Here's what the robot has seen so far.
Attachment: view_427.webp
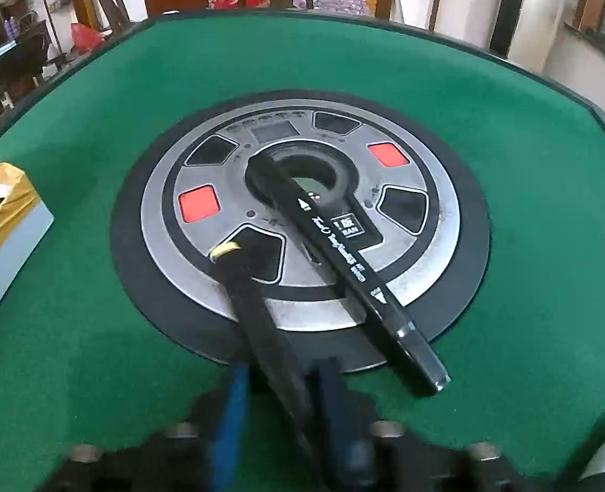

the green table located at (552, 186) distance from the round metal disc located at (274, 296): 0.24m.
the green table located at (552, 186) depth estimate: 0.21m.
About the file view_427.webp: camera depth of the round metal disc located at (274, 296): 0.15m.
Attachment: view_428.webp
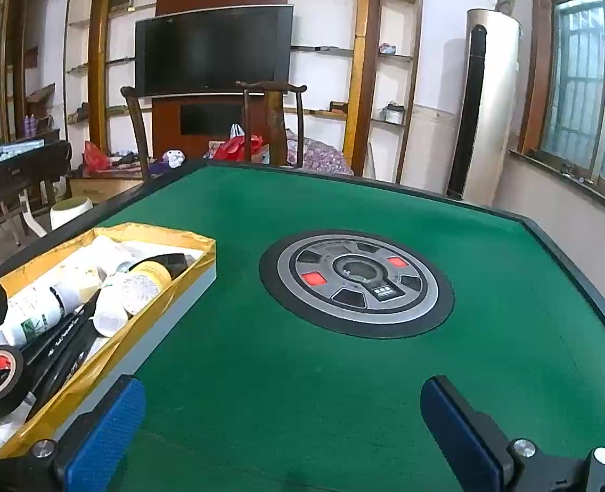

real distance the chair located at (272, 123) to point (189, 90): 1.05m.
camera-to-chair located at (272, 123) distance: 1.58m.
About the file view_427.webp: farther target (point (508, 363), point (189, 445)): Point (508, 363).
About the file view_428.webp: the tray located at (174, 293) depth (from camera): 0.25m.
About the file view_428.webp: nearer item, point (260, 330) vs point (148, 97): Point (260, 330).
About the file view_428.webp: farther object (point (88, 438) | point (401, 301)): Point (401, 301).
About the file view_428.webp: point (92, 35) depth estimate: 1.98m.
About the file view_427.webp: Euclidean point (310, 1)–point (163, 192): 1.54m.
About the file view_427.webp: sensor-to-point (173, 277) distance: 0.15m.
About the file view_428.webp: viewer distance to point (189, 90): 2.16m.
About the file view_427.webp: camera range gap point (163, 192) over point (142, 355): 0.06m.
